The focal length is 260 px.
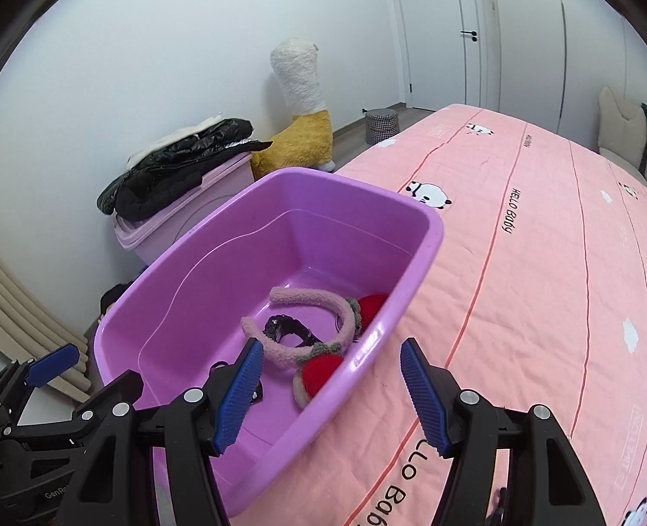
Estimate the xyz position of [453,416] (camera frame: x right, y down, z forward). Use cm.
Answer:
(4.1, 4.8, 6.5)

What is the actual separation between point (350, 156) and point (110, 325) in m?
1.863

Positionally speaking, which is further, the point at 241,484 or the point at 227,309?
the point at 227,309

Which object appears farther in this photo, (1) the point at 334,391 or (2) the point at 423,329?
(2) the point at 423,329

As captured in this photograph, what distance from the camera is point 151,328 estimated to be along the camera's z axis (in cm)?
27.3

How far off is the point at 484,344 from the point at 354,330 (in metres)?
0.199

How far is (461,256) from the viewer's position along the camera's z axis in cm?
43.7

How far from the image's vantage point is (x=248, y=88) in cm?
137.6

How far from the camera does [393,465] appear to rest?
0.244 metres

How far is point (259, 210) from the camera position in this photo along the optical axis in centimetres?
36.3

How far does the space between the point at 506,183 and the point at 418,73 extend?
251.6cm

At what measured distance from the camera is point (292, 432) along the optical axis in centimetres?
13.8

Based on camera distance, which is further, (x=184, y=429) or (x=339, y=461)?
(x=339, y=461)

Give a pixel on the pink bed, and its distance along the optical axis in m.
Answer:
(545,291), 0.351 m

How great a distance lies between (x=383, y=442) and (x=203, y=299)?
0.994ft

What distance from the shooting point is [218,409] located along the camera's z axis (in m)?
0.070

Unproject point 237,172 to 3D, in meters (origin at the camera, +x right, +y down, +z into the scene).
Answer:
(-0.376, -0.402, 1.070)

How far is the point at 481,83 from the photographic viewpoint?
1.786 meters
